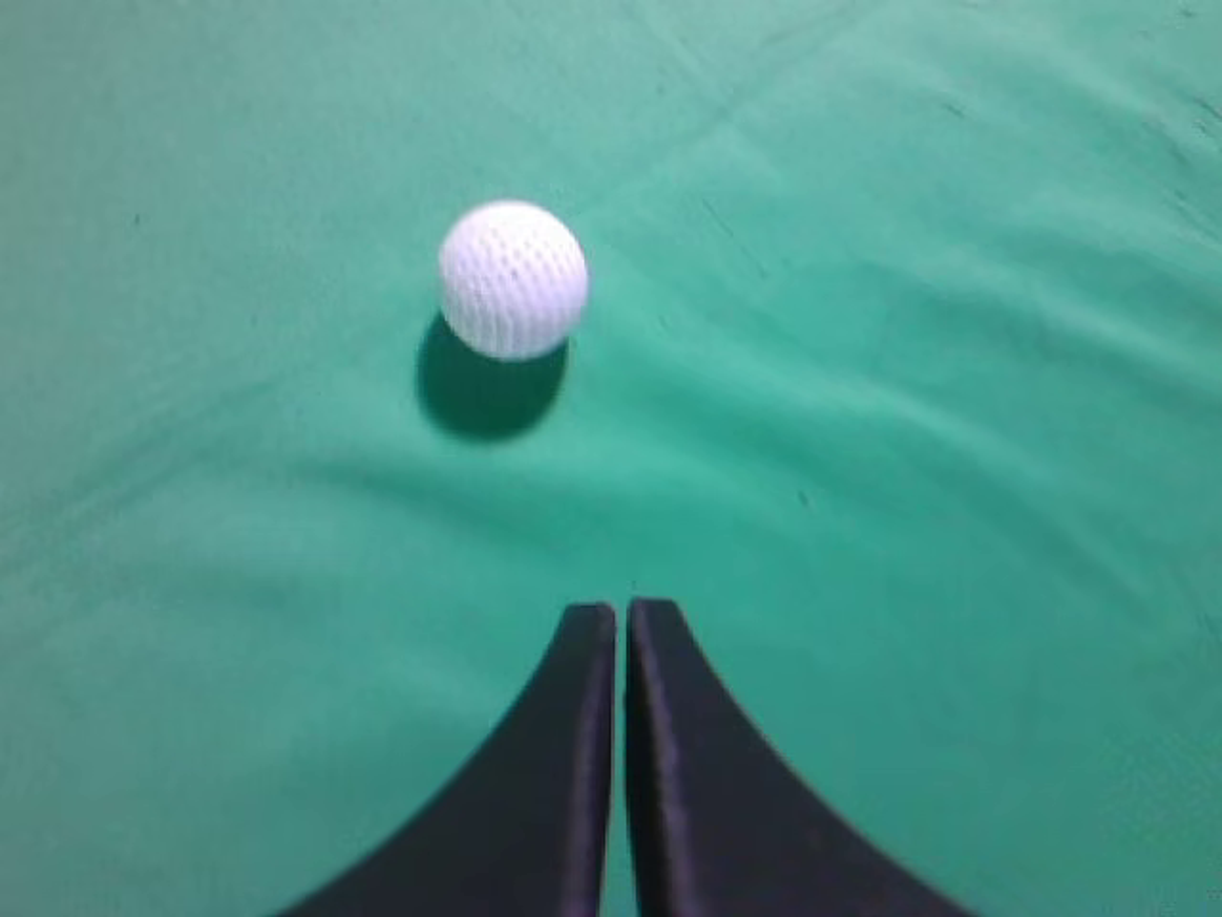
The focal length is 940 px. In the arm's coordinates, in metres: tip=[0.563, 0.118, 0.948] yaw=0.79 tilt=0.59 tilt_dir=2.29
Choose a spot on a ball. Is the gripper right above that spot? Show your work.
Ball: at (512, 279)
Going straight down, the gripper lands at: (595, 655)
Offset right in the picture ~ -0.023 m
Offset up in the picture ~ 0.088 m
Picture right, in the arm's axes = (cos(yaw), sin(yaw)) = (cos(0.79), sin(0.79)) = (0.704, 0.710)
Picture up, in the arm's axes = (-sin(yaw), cos(yaw)) = (-0.710, 0.704)
Move = offset right * picture right + offset up * picture up = -0.023 * (0.704, 0.710) + 0.088 * (-0.710, 0.704) = (-0.079, 0.046) m
New position = tip + move = (0.563, 0.118) + (-0.079, 0.046) = (0.484, 0.164) m
Length of the move = sqrt((-0.079)**2 + 0.046**2) = 0.091 m
Lined up (within 0.02 m)? 0.091 >= 0.02, so no
